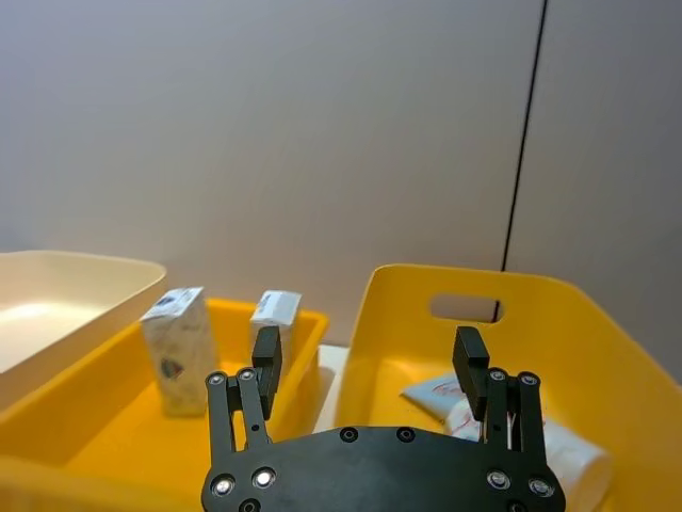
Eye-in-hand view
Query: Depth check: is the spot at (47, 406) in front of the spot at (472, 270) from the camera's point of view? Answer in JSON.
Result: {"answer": true}
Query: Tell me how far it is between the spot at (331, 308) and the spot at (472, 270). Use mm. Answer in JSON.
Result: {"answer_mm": 169}
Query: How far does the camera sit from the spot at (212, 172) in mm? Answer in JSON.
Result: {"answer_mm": 481}
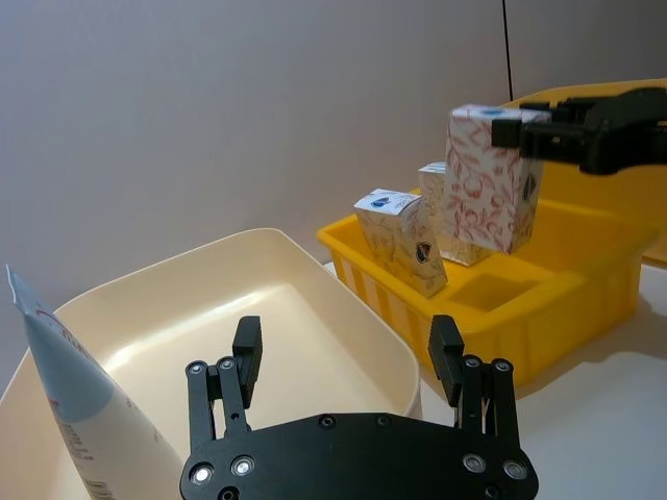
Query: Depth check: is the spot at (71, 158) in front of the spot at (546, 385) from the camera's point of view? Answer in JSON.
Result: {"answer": false}
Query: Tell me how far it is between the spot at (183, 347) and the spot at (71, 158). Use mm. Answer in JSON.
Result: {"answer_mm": 217}
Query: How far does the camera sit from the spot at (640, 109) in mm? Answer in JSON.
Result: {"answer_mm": 216}
